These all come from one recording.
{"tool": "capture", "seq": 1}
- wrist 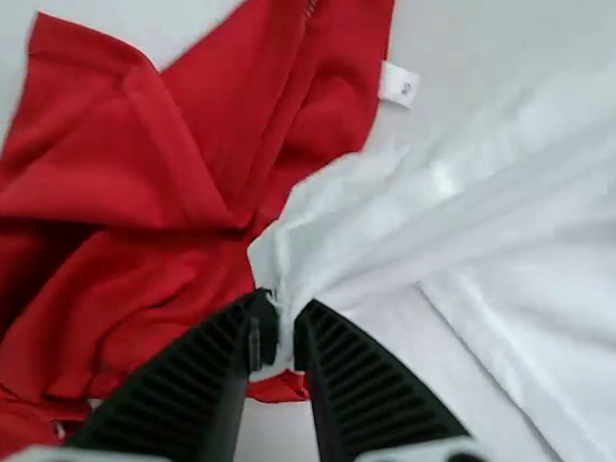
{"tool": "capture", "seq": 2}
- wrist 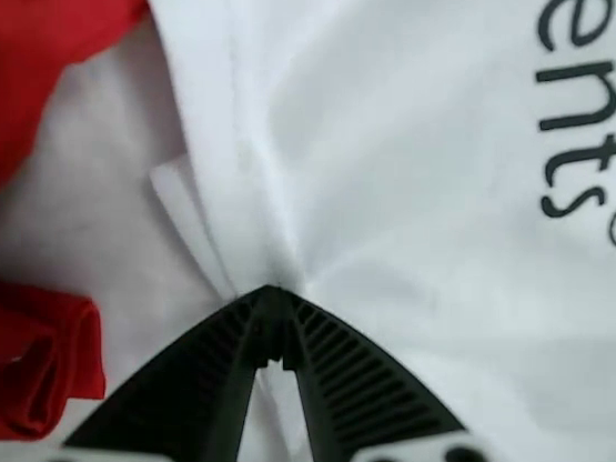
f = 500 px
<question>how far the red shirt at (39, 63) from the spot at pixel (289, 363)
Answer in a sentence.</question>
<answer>I'd say 7.5 cm.</answer>
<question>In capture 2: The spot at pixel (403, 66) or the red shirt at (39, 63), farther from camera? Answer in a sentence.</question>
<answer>The spot at pixel (403, 66) is the farther one.</answer>
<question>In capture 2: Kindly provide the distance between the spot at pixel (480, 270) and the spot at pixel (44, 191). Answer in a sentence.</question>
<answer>I get 10.3 cm.</answer>
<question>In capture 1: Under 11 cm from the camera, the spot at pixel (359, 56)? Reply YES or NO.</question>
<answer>NO</answer>
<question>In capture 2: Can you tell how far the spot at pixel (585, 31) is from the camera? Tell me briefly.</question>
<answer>About 10.4 cm from the camera.</answer>
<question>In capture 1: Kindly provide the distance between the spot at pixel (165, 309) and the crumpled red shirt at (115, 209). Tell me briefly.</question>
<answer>Estimated: 5.3 cm.</answer>
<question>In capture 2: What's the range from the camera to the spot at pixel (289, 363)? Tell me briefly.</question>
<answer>Somewhere near 11.2 cm.</answer>
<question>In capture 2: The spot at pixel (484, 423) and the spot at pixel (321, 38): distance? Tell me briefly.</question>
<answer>Around 11.3 cm, point to point.</answer>
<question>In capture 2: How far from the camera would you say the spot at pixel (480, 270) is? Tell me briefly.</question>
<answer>12.7 cm.</answer>
